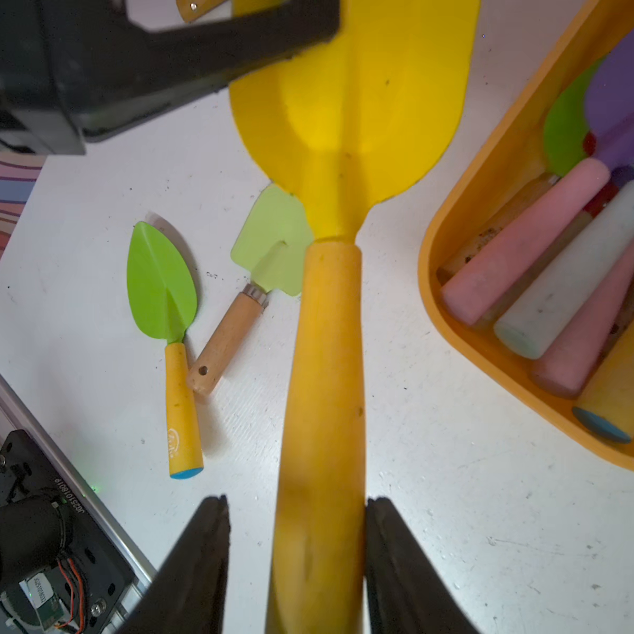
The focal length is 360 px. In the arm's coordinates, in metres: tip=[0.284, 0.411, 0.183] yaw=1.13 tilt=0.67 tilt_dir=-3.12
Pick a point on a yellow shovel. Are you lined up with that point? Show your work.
Yellow shovel: at (348, 115)
Going straight down, the gripper lands at: (304, 519)
Offset right in the image ≈ 0.010 m
Offset up in the image ≈ 0.117 m
Image right, in the arm's axes = (cos(yaw), sin(yaw)) = (cos(1.13), sin(1.13)) = (0.427, 0.904)
Image up, in the arm's axes = (-sin(yaw), cos(yaw)) = (-0.904, 0.427)
Move = offset right × image right + offset up × image up = 0.010 × (0.427, 0.904) + 0.117 × (-0.904, 0.427) = (-0.101, 0.059) m
Target = tip + move = (0.284, 0.411) + (-0.101, 0.059) = (0.183, 0.470) m
Length of the move = √((-0.101)² + 0.059²) = 0.117 m
Lined up (within 0.02 m)? 0.117 ≥ 0.02, so no
